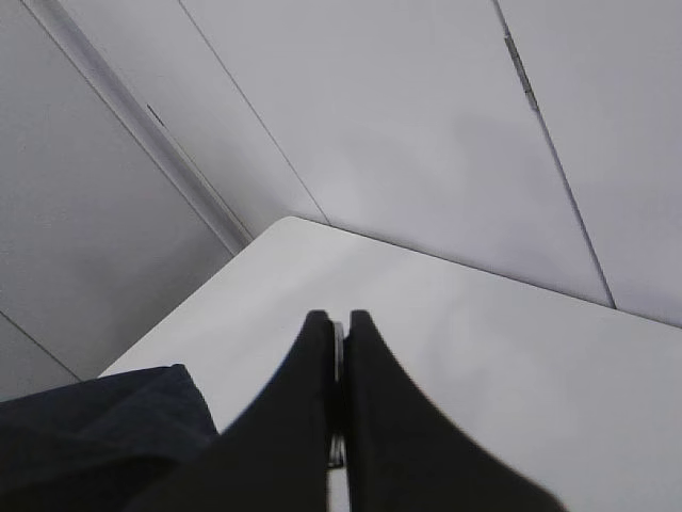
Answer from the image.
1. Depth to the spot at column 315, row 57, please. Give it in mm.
405 millimetres.
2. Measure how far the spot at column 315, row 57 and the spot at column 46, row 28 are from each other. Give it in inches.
Close to 27.5 inches.
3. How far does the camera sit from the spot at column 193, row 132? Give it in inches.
Looks like 31.5 inches.
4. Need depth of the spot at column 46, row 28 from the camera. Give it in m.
Roughly 0.876 metres from the viewpoint.
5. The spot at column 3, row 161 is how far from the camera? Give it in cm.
The camera is 89.5 centimetres from the spot at column 3, row 161.
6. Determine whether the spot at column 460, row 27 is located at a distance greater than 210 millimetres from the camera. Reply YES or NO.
YES.
